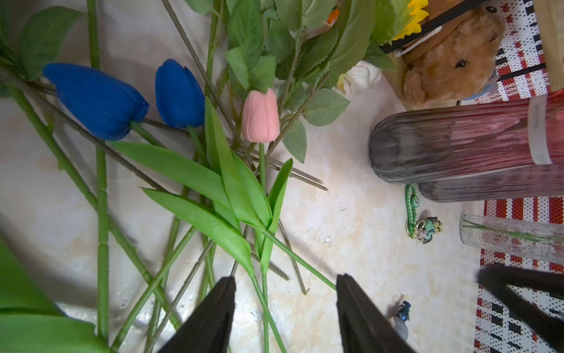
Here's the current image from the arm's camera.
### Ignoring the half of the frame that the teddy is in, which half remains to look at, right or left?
Left

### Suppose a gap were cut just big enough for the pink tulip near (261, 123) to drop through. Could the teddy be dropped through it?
No

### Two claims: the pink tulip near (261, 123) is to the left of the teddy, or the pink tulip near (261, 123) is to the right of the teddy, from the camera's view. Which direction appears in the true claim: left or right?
Left

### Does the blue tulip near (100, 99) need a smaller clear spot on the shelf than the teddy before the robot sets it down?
Yes

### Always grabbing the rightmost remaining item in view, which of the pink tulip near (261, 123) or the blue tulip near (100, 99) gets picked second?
The blue tulip

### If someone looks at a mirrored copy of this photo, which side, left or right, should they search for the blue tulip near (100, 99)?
Right

